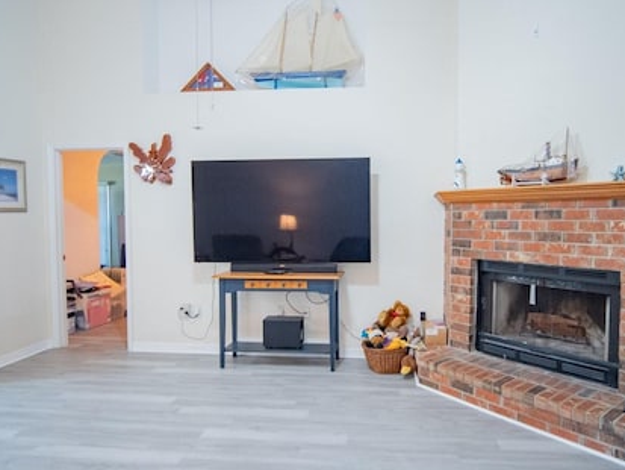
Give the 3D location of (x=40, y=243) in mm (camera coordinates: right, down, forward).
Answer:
(-2508, 83, 4433)

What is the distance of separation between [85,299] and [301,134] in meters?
3.15

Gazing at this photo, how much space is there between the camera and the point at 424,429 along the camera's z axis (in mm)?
2527

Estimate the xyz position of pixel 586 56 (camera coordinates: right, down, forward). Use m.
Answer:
(1.73, -1.12, 2.65)

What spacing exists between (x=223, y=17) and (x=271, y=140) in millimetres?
1318

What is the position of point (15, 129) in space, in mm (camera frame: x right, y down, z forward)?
(-2561, -914, 4188)

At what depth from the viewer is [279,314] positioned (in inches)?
159

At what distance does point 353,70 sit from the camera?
13.2 feet

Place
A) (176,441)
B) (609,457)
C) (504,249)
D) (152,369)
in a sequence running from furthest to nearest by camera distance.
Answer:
(152,369) → (504,249) → (176,441) → (609,457)

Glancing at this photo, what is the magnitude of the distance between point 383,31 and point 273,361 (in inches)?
117

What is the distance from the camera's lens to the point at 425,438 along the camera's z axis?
242cm

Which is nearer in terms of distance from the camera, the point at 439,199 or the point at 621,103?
the point at 621,103

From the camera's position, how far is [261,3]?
422cm

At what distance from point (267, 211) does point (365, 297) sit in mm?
1128

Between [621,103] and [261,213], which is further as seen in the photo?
[261,213]

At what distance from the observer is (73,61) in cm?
433

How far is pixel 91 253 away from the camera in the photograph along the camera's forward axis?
19.0 feet

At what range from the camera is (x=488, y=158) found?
126 inches

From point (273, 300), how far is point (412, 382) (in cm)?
144

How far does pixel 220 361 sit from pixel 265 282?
80 centimetres

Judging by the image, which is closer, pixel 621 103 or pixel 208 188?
pixel 621 103

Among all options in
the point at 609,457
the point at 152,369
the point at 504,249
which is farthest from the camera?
the point at 152,369

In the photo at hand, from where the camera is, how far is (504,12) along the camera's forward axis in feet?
10.1
